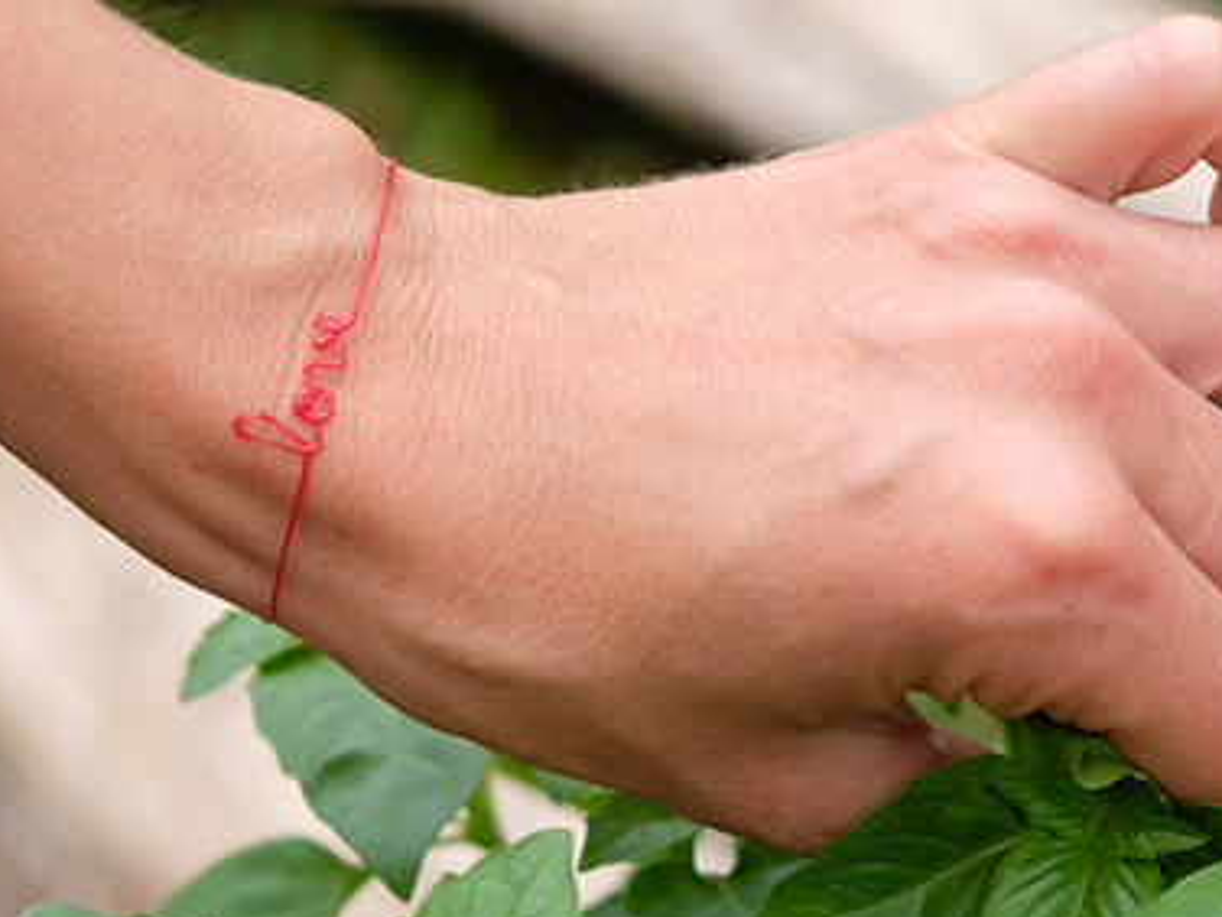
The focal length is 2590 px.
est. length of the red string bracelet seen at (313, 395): 5.7 cm
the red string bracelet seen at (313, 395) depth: 31.1 cm
